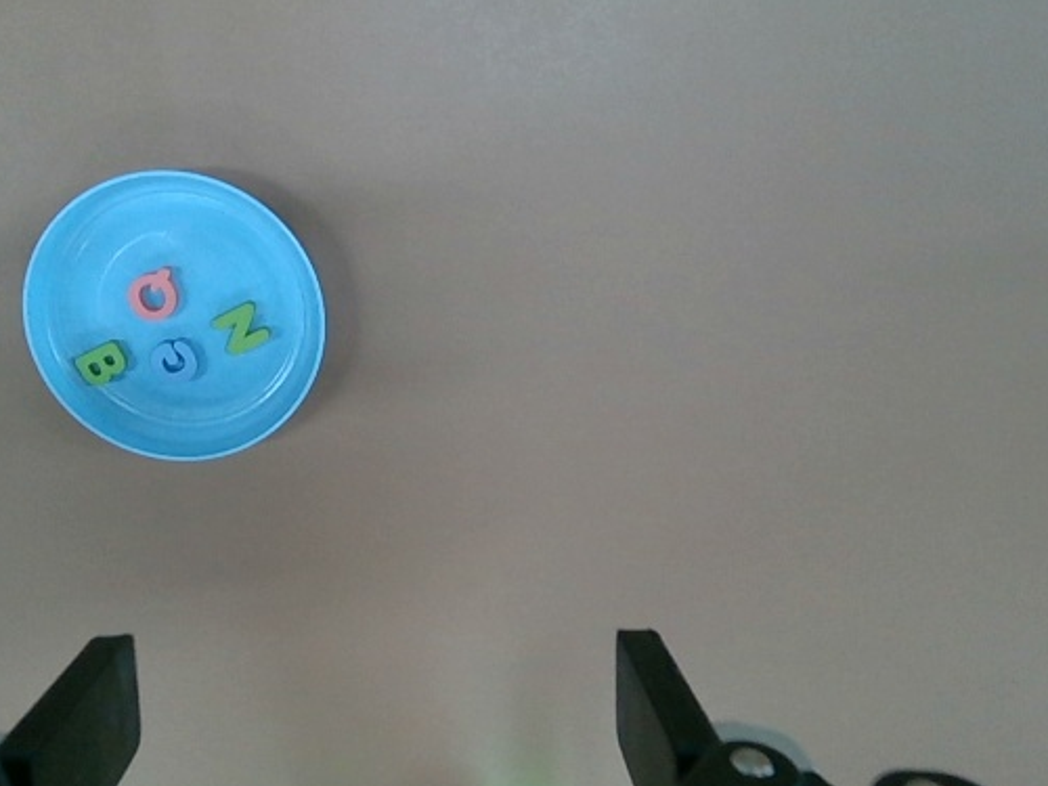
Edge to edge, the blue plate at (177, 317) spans 0.20 m.
